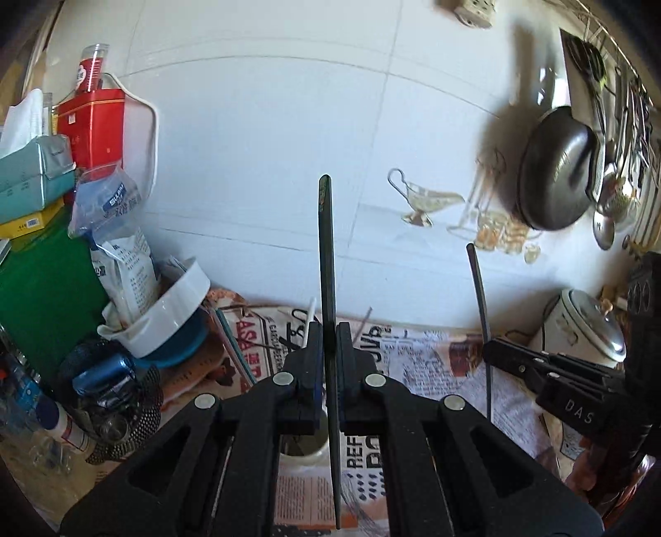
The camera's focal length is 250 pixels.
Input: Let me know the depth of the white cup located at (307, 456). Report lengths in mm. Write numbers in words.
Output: Two hundred seven millimetres.
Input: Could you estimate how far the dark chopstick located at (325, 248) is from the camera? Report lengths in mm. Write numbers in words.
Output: One hundred thirty-four millimetres.
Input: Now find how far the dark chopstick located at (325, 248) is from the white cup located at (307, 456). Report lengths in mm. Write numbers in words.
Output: Two hundred nineteen millimetres.
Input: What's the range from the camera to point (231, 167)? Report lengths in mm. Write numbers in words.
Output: Three hundred thirty-one millimetres.
